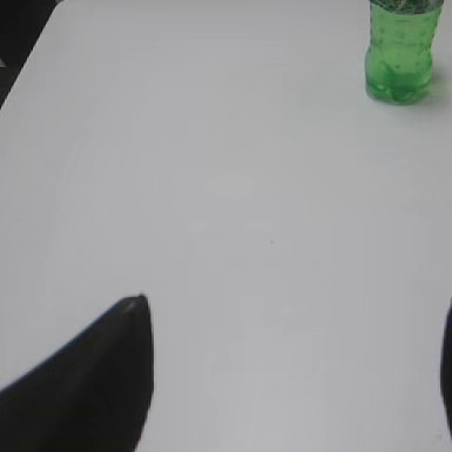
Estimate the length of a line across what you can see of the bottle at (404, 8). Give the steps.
Physical size ~ 5.6 cm
Opposite edges: (371, 5), (439, 13)
Size in the image = sqrt((439 - 371)**2 + (13 - 5)**2) = 68 px
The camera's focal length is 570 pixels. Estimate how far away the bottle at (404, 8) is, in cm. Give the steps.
Depth = focal length * physical size / size in the image = 570 * 5.6 / 68 = 46.9 cm
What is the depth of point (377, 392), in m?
0.35
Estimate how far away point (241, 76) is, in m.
0.57
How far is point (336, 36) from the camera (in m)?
0.61
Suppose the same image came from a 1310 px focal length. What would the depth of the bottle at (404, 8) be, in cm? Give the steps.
Depth = focal length * physical size / size in the image = 1310 * 5.6 / 68 = 107.9 cm
